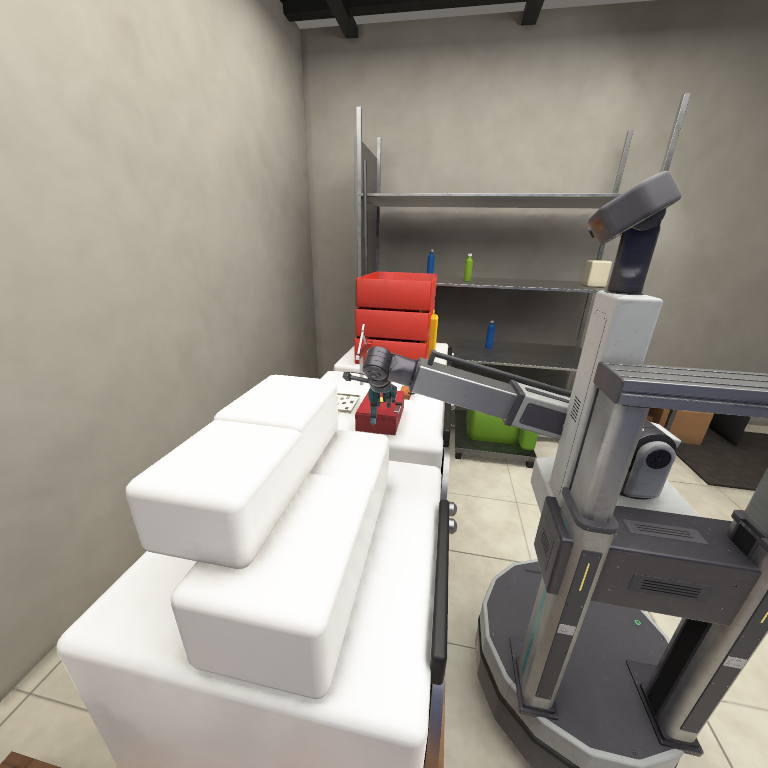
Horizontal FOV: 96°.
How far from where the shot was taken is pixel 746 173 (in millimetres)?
2514

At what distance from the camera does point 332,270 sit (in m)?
3.334

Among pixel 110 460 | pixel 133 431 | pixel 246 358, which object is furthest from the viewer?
pixel 246 358

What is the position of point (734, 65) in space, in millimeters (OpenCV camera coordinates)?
(2380, -2163, 2325)

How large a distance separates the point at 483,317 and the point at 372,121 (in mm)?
1899

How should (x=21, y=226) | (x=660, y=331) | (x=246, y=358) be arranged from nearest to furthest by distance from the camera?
(x=21, y=226) < (x=246, y=358) < (x=660, y=331)

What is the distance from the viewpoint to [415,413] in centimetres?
130.6

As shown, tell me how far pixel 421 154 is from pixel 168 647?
333.9 centimetres

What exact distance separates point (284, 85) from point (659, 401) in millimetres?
3208

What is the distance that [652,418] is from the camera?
275.5 centimetres

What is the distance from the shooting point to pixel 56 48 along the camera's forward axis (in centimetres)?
112.6

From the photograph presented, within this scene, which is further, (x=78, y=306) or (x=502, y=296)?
(x=502, y=296)

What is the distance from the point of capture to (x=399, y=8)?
7.714 feet

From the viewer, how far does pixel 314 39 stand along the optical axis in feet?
8.853

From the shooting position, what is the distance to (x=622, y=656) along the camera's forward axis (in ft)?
3.567

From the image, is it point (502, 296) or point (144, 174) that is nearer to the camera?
point (144, 174)

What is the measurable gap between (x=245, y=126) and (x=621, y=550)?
277.1cm

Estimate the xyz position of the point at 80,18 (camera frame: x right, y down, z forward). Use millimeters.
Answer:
(-1052, -1266, 1186)

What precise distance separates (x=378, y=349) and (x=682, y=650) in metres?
1.078

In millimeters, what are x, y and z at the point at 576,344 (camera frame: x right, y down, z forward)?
(1724, -354, 3065)

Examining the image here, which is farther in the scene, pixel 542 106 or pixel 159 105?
pixel 542 106

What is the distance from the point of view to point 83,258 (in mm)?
1268

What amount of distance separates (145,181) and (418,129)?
2201 millimetres
